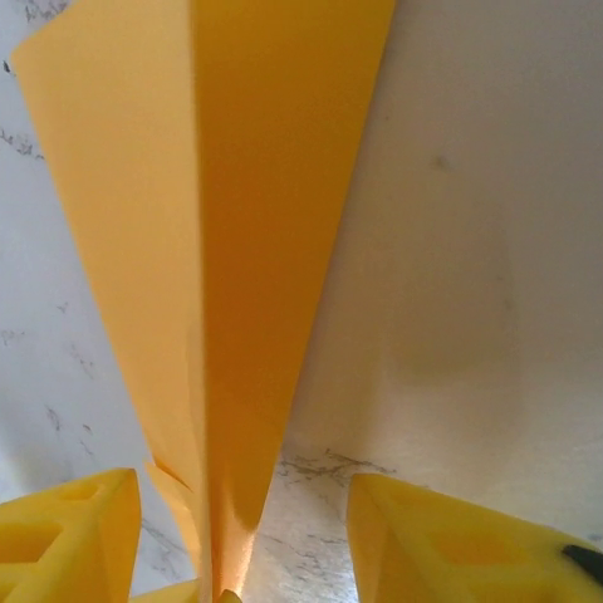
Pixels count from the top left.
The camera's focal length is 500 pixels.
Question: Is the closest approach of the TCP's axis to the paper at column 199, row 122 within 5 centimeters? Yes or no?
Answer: no

